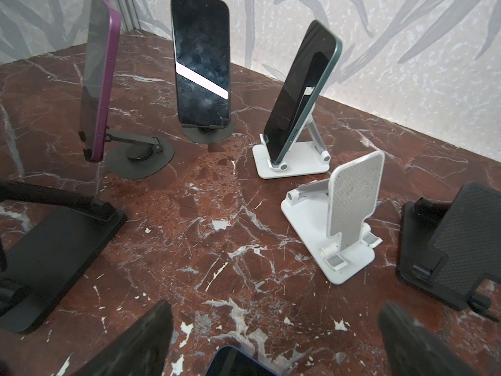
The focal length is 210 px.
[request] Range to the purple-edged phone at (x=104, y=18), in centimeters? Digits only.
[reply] 18.6
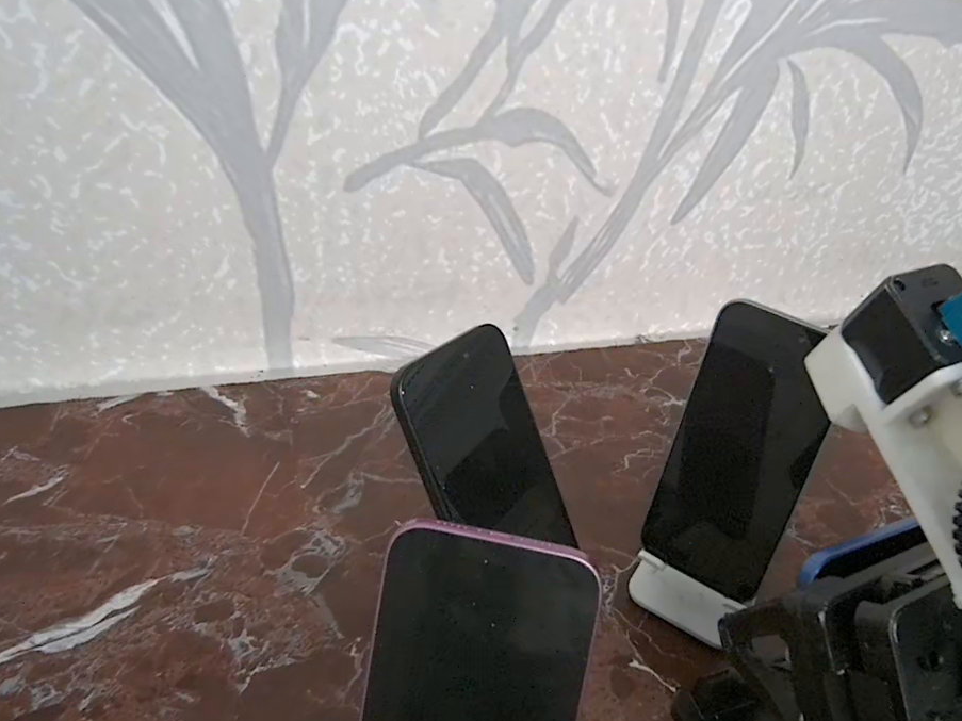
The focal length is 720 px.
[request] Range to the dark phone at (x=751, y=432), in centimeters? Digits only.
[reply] 37.5
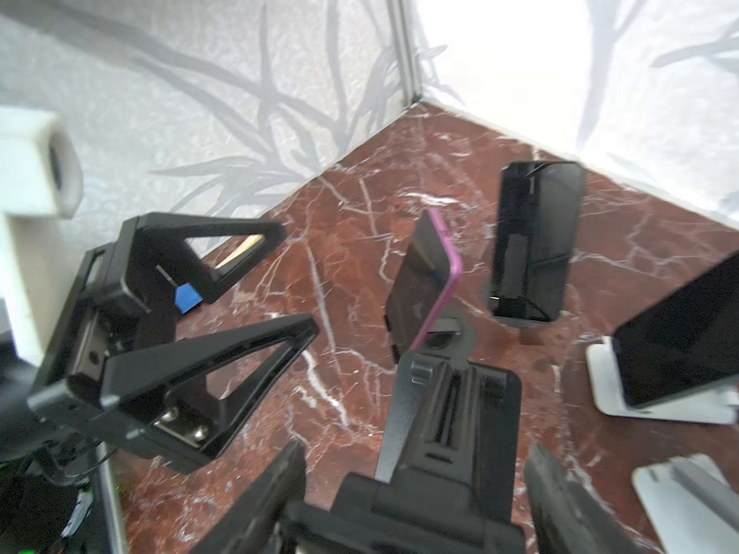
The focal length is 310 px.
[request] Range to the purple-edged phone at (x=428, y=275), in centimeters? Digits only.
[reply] 25.9
